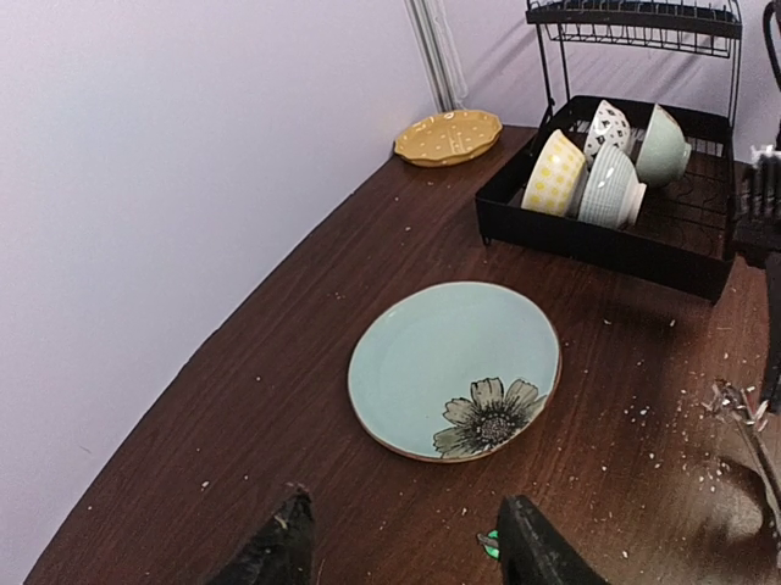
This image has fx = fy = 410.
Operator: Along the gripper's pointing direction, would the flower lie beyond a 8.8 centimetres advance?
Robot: Yes.
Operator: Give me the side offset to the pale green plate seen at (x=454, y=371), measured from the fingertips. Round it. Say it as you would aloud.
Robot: Four centimetres right.
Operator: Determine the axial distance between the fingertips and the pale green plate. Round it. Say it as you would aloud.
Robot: Twenty-five centimetres.
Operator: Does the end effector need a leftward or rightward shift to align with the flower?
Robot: Right.
